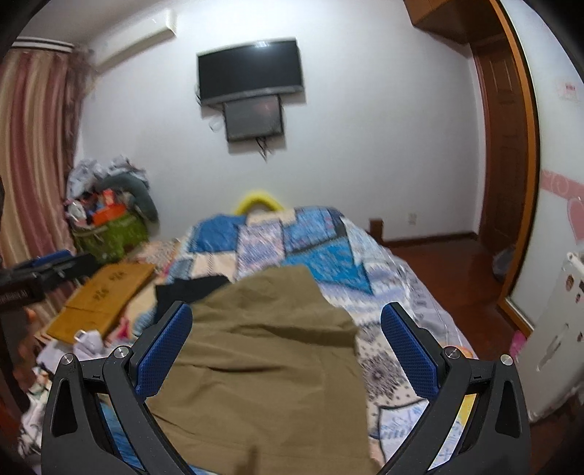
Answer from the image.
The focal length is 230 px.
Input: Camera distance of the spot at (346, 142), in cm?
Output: Close to 143.9 cm.
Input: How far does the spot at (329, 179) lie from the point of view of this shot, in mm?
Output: About 1548 mm from the camera.
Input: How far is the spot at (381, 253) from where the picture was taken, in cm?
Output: I'd estimate 59.2 cm.
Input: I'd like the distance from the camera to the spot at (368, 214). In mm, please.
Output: I'd estimate 1652 mm.
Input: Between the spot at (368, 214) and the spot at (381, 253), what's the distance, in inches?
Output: It comes to 45.3 in.
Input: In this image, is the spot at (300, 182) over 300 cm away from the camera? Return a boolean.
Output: false
